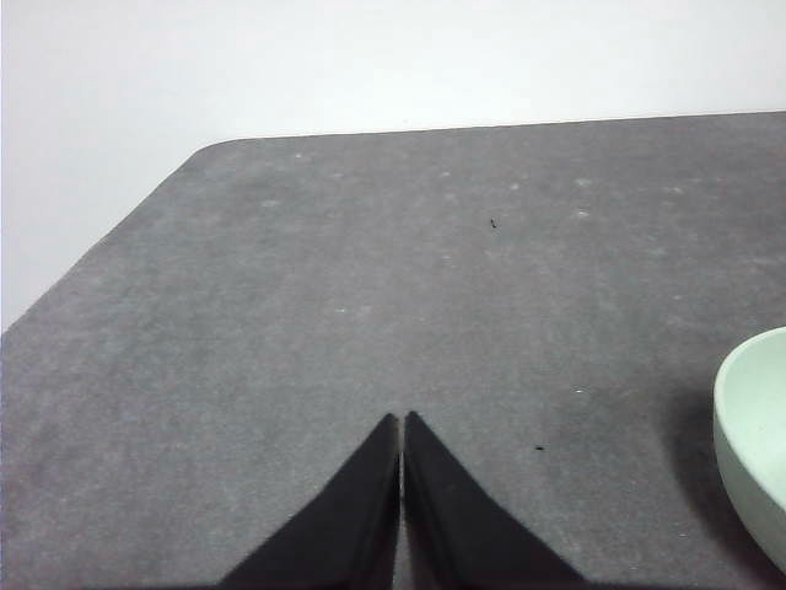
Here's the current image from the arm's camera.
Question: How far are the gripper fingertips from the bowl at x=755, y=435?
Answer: about 19.9 cm

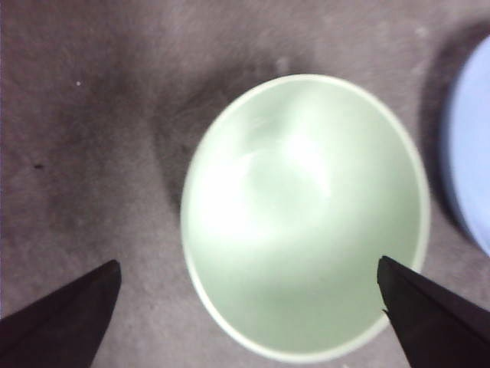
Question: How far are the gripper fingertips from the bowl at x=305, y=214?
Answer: about 10.8 cm

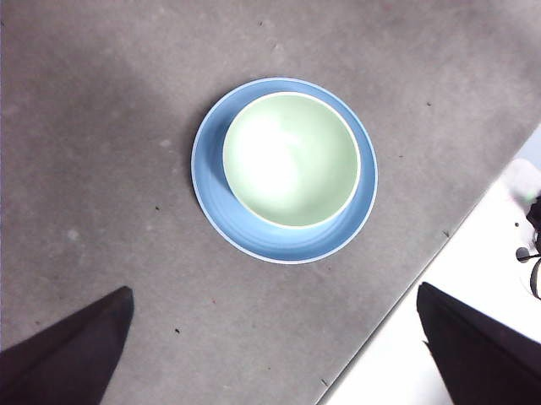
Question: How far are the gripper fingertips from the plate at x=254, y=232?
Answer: about 27.8 cm

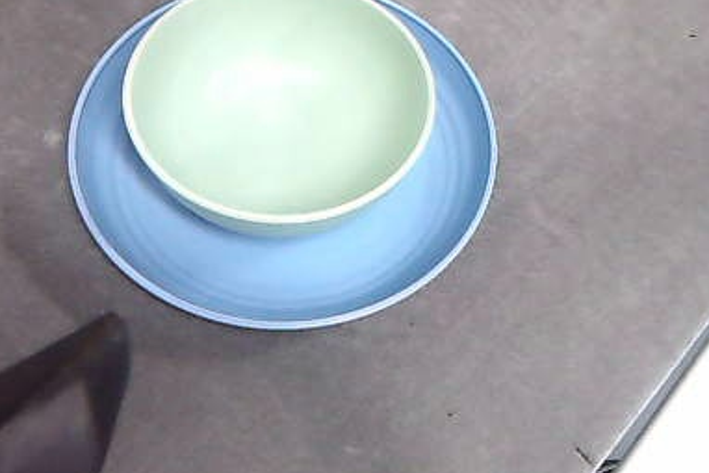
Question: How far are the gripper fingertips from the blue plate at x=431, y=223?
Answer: about 28.4 cm

